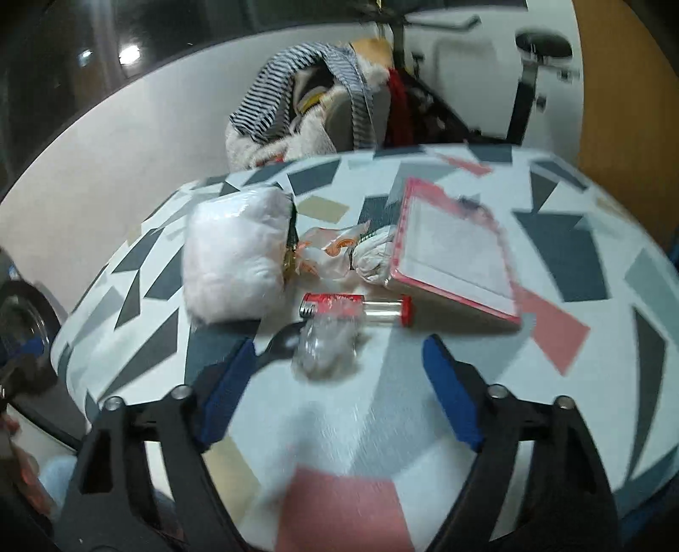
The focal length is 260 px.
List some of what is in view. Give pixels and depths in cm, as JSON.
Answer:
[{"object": "orange-printed wrapper", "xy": [326, 251], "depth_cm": 18.6}, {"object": "crumpled white tissue", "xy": [373, 254], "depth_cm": 18.4}, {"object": "puffy white plastic bag", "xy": [233, 254], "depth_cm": 18.1}, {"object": "red lighter-like tube", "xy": [356, 307], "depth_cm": 18.5}, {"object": "black plastic spoon", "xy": [281, 343], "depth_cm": 18.6}, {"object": "flat red-framed pack", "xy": [453, 254], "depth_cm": 17.2}]

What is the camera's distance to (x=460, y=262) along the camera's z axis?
0.551ft

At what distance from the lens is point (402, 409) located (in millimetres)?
133

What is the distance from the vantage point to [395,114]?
2.500 ft

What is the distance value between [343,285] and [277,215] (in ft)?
0.26

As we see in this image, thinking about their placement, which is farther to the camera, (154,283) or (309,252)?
(154,283)

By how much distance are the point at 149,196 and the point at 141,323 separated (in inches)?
37.56

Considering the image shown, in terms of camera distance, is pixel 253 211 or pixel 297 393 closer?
pixel 297 393

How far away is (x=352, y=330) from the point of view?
0.17 m

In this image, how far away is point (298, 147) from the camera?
664 mm

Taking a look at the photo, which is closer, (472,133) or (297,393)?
(297,393)

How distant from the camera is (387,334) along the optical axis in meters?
0.17

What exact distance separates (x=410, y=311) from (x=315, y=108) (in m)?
0.65

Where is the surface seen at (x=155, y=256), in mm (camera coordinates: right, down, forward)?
(-303, -26, 351)

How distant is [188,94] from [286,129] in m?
0.52

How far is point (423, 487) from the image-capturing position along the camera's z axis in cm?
9.5

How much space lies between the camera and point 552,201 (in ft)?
0.81

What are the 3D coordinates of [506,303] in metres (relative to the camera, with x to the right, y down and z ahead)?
(0.114, 0.022, 0.151)
